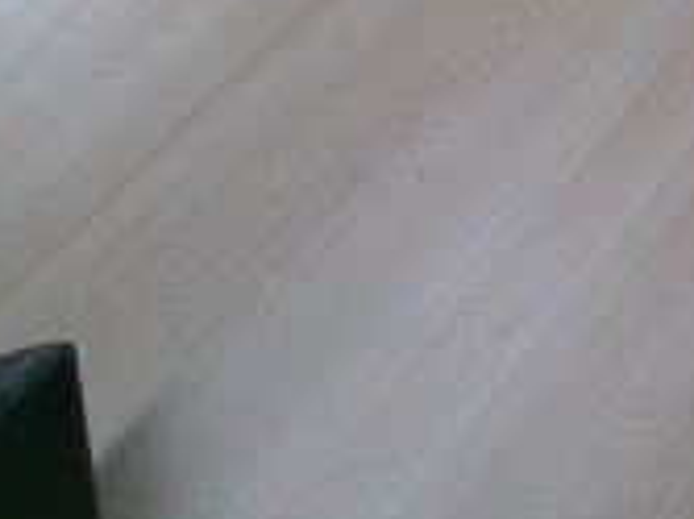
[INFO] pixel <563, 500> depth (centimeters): 9.7
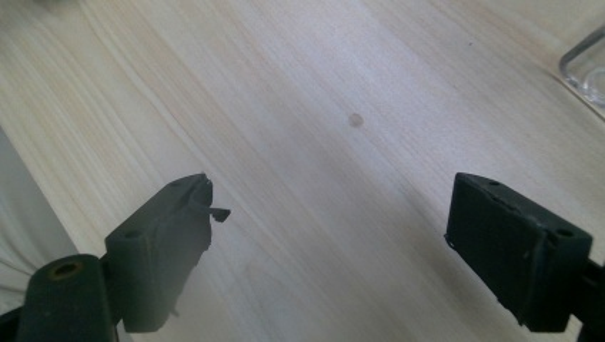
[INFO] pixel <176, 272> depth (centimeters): 7.5
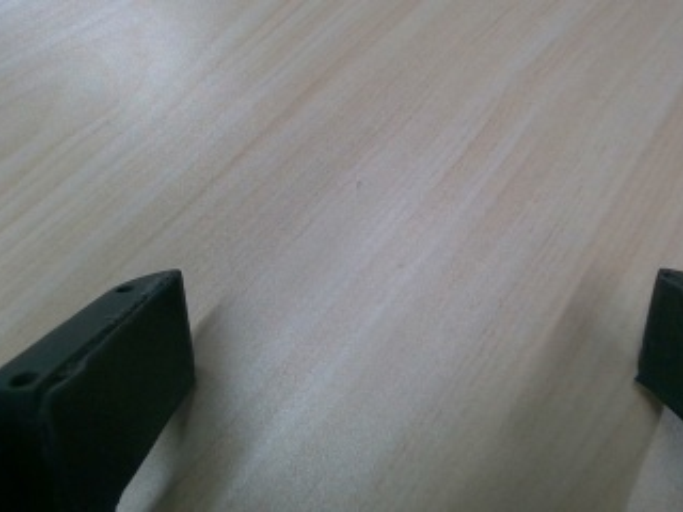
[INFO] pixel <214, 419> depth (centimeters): 9.7
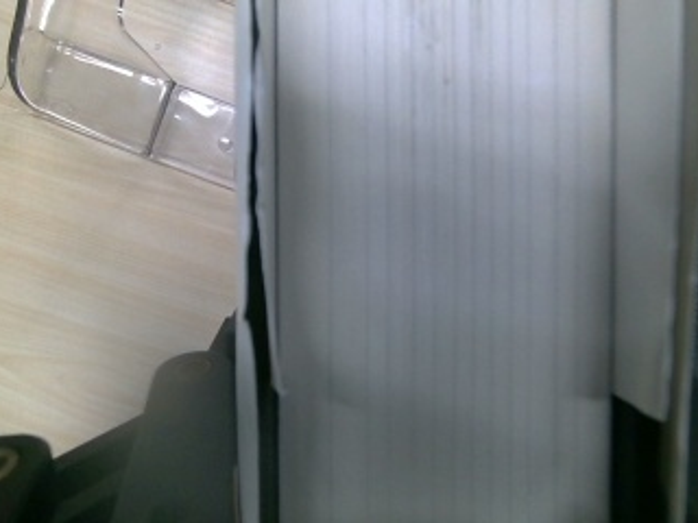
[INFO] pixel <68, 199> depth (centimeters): 28.1
